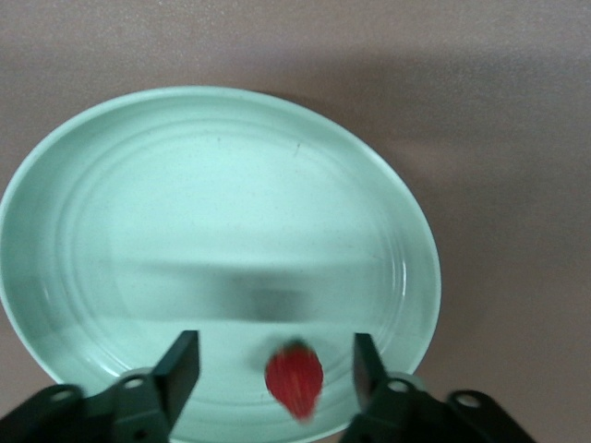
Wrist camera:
Q1. Tell me the along-axis distance from the gripper's tips to the round mint-green plate at (224, 212). Answer in millimetres.
A1. Around 8 millimeters

Q2. Lateral offset, tool tip to the round mint-green plate at (224, 212) in millimetres?
A2. Left: 24 millimeters

Q3. pointing line of jaws within 10 millimeters of the red strawberry at (294, 376)
A3. No

Q4. how much further forward from the fingertips to the red strawberry at (294, 376)
Answer in millimetres.
A4. Around 24 millimeters

Q5. Tell me whether the round mint-green plate at (224, 212) is above or below the gripper axis in the wrist view, and how far. Answer in millimetres.
A5. Up: 68 millimeters

